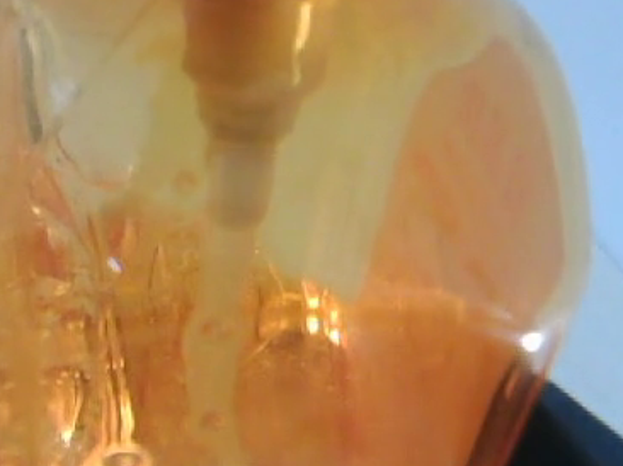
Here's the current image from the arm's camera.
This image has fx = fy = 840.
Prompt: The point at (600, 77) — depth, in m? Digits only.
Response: 0.493

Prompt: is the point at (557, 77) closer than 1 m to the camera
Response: Yes

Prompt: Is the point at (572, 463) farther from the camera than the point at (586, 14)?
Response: No

